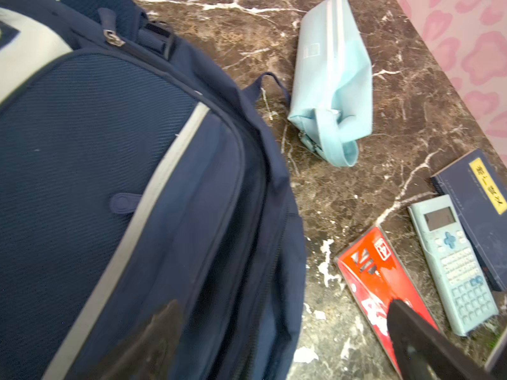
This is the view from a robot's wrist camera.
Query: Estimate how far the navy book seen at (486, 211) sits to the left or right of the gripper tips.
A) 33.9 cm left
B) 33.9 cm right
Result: B
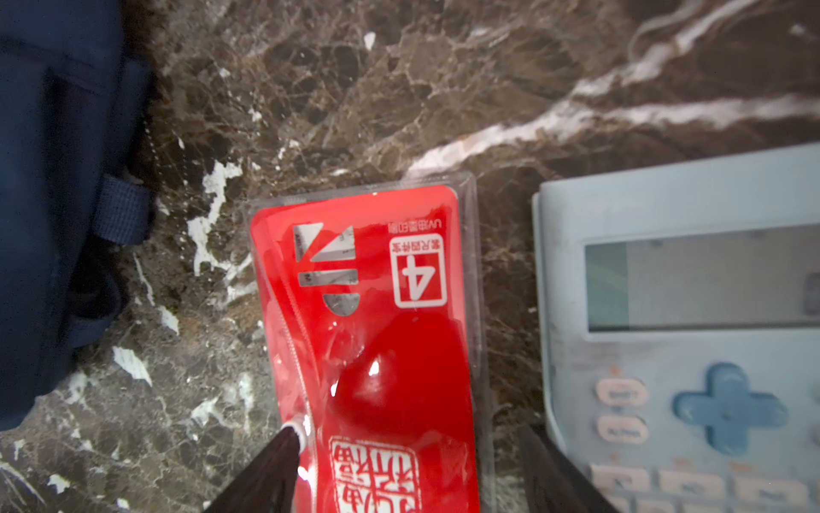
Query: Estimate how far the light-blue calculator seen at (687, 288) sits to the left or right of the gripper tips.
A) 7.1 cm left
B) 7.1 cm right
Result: B
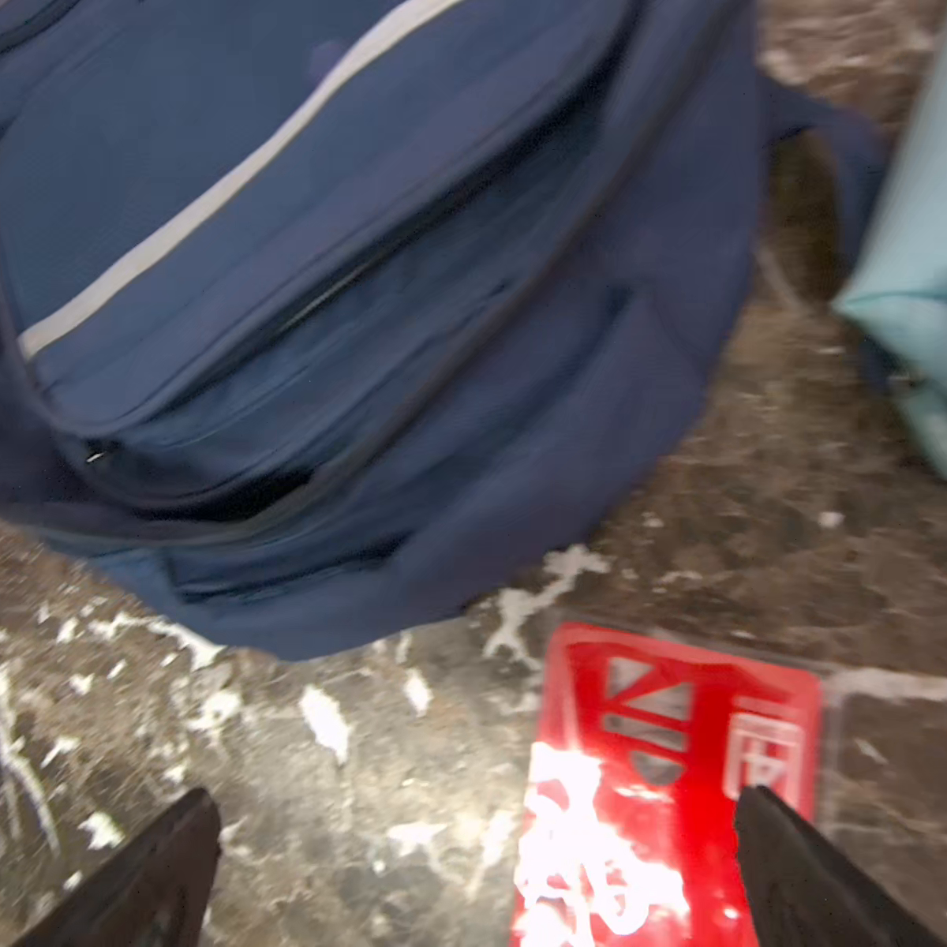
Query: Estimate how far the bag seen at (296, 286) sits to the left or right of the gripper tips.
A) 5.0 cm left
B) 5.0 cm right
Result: A
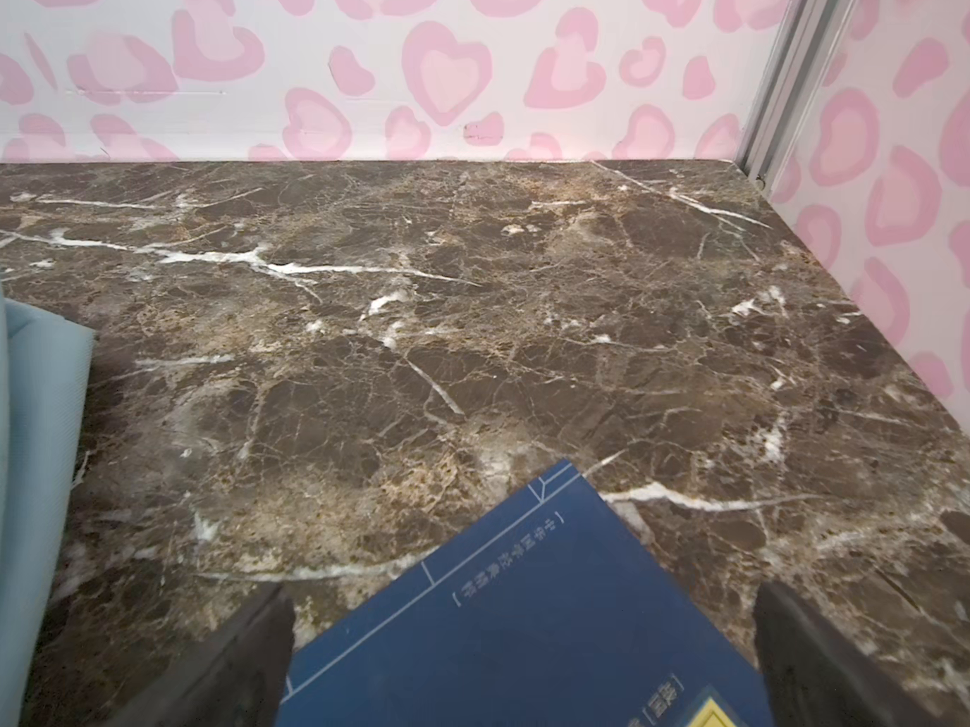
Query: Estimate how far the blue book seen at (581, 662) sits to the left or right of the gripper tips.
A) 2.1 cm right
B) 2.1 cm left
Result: A
